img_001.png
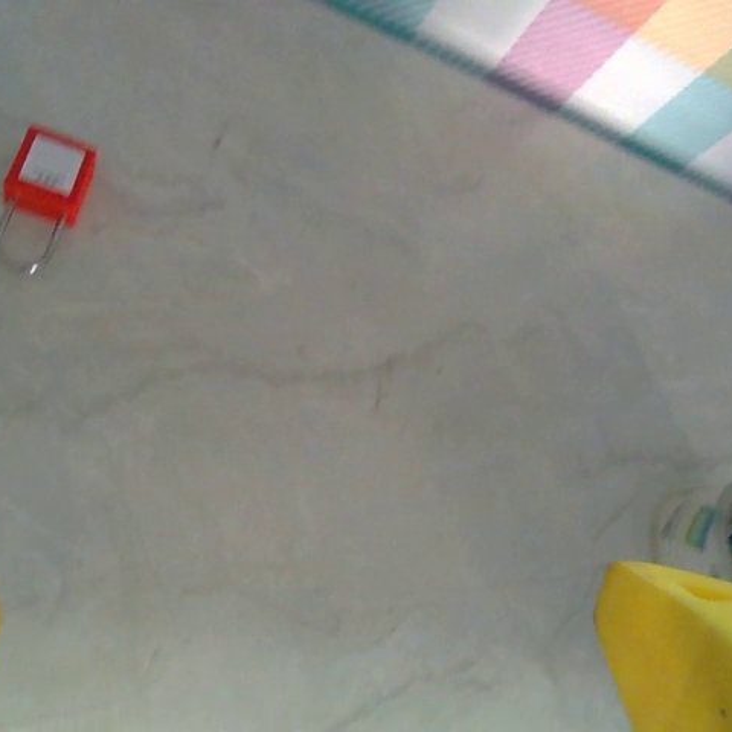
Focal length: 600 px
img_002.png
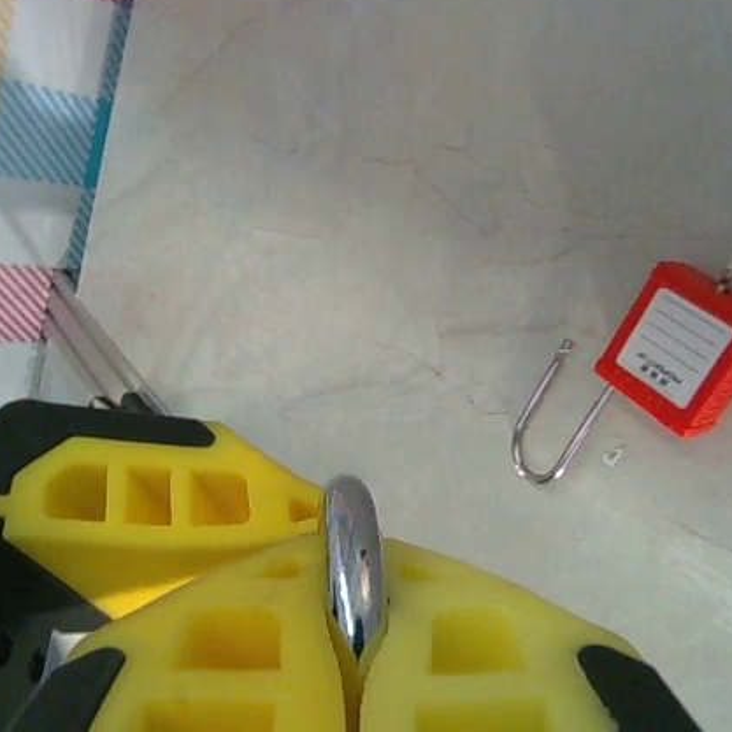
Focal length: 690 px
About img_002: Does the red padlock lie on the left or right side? Right
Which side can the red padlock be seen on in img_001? Left
